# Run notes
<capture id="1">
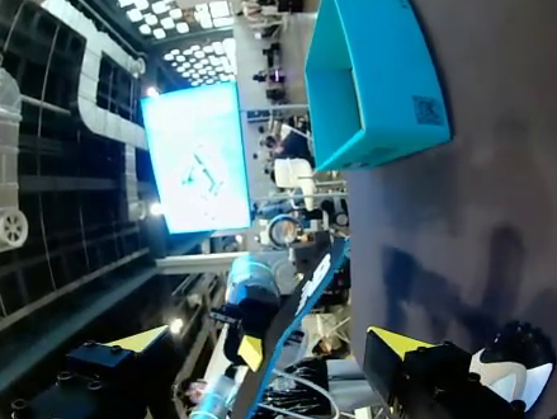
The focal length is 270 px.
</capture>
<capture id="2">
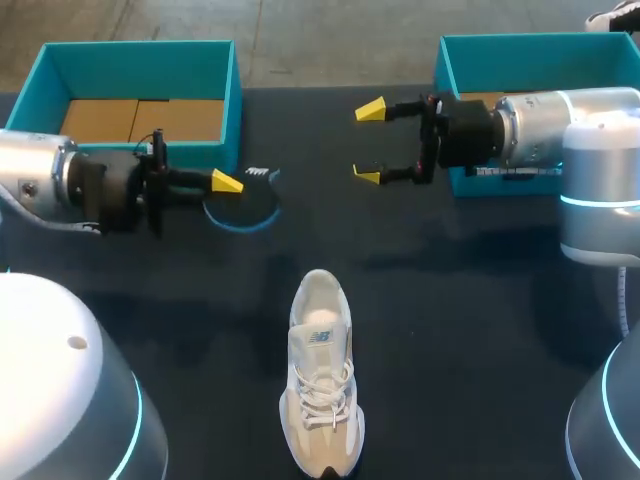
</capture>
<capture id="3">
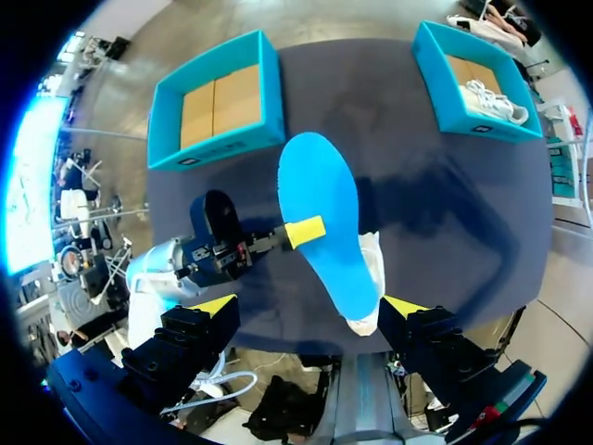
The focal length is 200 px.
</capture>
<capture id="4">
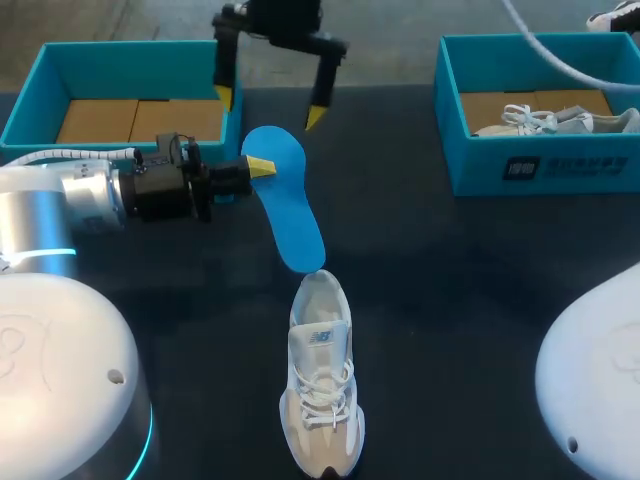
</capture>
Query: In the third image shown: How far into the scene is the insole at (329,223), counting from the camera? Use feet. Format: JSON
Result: {"value_ft": 0.7}
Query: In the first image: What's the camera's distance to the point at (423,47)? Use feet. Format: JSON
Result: {"value_ft": 1.0}
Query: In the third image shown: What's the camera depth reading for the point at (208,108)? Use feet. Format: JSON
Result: {"value_ft": 1.5}
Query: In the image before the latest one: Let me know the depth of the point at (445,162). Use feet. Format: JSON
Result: {"value_ft": 1.3}
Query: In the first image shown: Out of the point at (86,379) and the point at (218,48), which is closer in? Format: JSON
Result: {"value": "point at (86,379)"}
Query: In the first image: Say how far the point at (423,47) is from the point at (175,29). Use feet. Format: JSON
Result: {"value_ft": 25.9}
